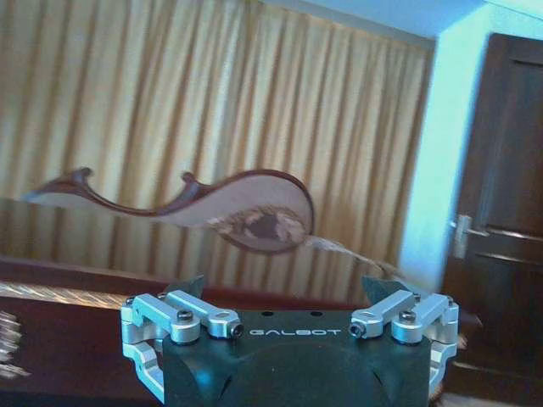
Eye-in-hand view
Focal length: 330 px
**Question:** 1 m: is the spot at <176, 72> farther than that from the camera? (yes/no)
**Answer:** yes

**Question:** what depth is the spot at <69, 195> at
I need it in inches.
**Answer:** The spot at <69, 195> sits about 71.2 in away.

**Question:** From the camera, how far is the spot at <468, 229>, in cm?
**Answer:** The camera is 183.7 cm from the spot at <468, 229>.

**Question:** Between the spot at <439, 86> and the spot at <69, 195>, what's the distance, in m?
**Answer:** 2.416 m

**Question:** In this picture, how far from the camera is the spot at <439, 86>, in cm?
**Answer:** About 224.7 cm.

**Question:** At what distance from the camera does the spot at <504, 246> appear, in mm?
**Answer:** 1828 mm, roughly.

